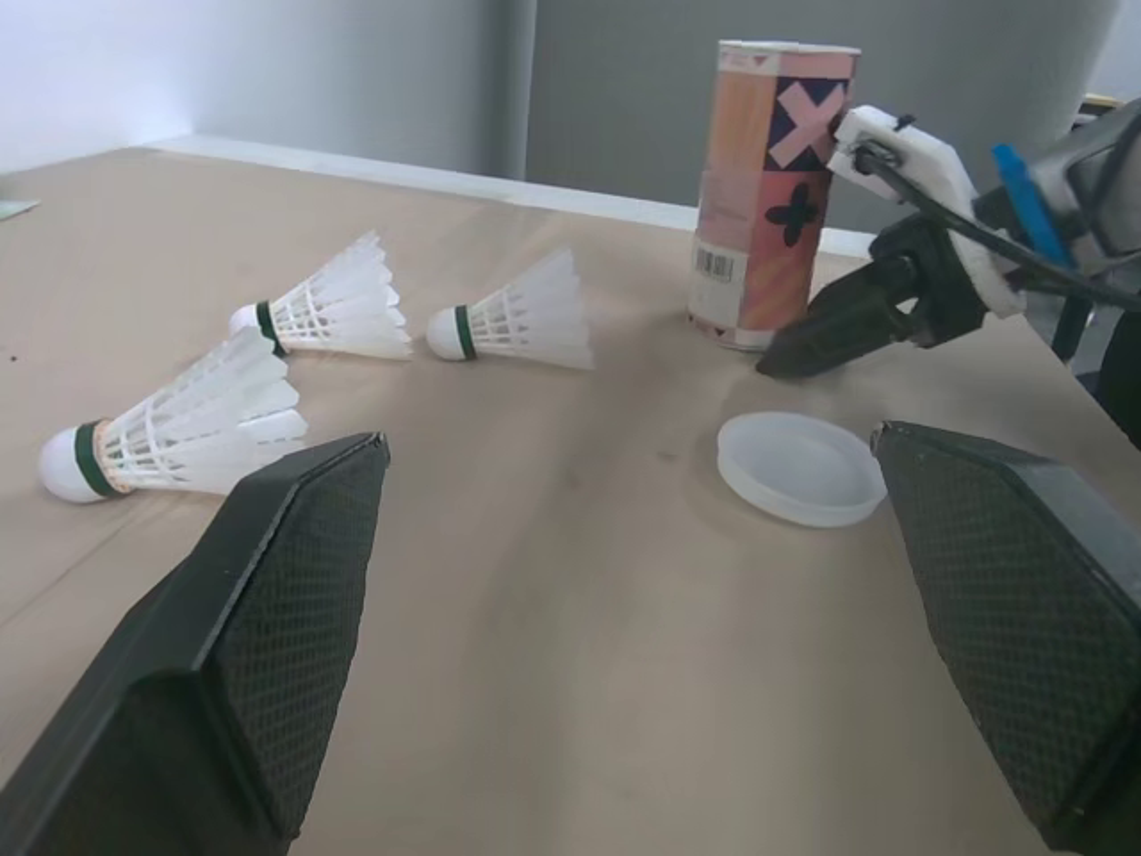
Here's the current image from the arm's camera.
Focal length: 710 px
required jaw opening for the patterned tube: 2.5 inches
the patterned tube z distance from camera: 13.8 inches
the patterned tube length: 5.9 inches
